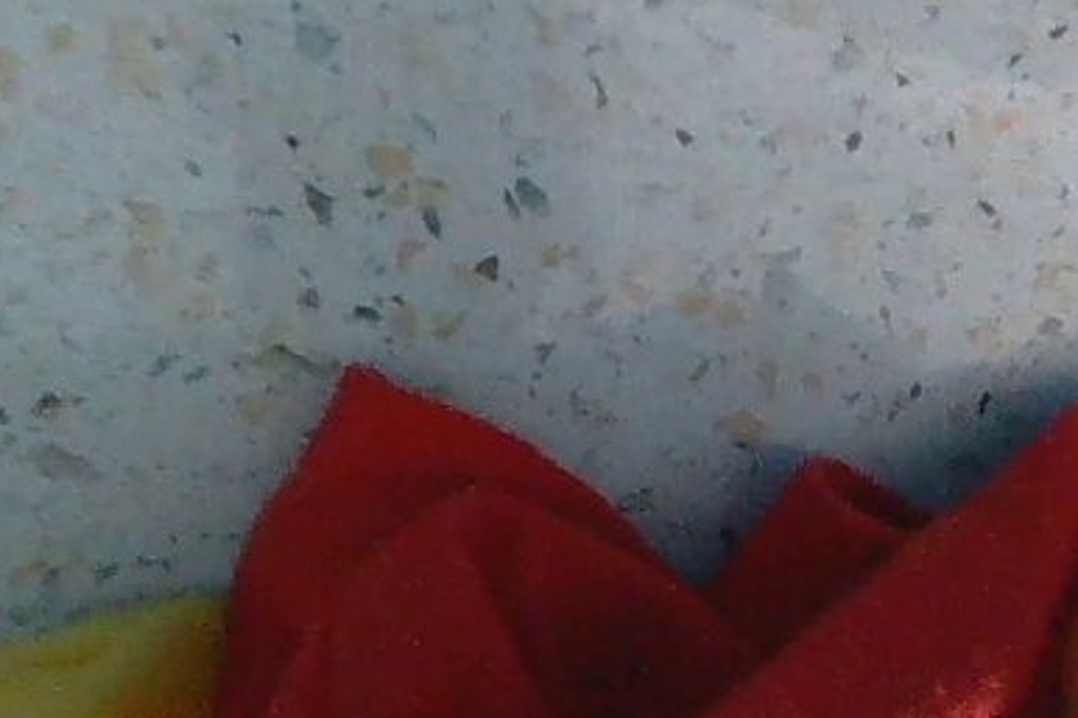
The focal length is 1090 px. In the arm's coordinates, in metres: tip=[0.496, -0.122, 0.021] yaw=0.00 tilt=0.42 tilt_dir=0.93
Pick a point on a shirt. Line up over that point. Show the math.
Shirt: pixel (551, 688)
Spot straight below the gripper: (645, 663)
Gap right in the picture ≈ -0.009 m
Gap up in the picture ≈ 0.002 m
Picture right, in the arm's axes = (cos(yaw), sin(yaw)) = (cos(0.00), sin(0.00)) = (1.000, 0.000)
Picture up, in the arm's axes = (-sin(yaw), cos(yaw)) = (0.000, 1.000)
Move = gap right × picture right + gap up × picture up = -0.009 × (1.000, 0.000) + 0.002 × (0.000, 1.000) = (-0.009, 0.002) m
Target = tip + move = (0.496, -0.122) + (-0.009, 0.002) = (0.487, -0.120) m
Length of the move = √((-0.009)² + 0.002²) = 0.009 m
Lined up already (within 0.02 m)? 0.009 < 0.02, so yes
